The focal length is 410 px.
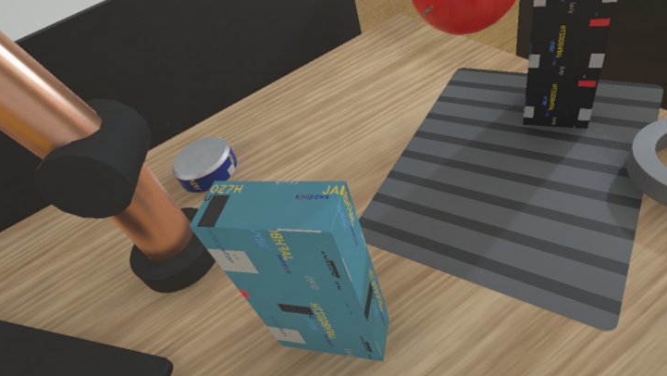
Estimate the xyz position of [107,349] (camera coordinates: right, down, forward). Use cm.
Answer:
(-22.7, 16.1, 41.4)

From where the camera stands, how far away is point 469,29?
0.991 ft

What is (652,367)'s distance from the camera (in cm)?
31.0

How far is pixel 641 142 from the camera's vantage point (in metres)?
0.42

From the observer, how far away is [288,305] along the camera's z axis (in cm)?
31.4

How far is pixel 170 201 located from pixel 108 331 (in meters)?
0.16

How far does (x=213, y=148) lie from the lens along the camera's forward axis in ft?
1.86

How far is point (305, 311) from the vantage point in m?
0.32

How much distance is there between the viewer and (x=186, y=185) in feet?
1.81

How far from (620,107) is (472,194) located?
0.686 feet

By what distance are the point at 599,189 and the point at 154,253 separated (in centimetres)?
45.8

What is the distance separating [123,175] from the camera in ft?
1.12

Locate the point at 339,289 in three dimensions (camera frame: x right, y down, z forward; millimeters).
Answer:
(3, 67, 276)

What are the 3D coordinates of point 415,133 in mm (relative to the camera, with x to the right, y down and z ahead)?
(106, -70, 540)

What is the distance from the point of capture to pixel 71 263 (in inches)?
20.85

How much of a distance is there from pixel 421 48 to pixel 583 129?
0.29 m
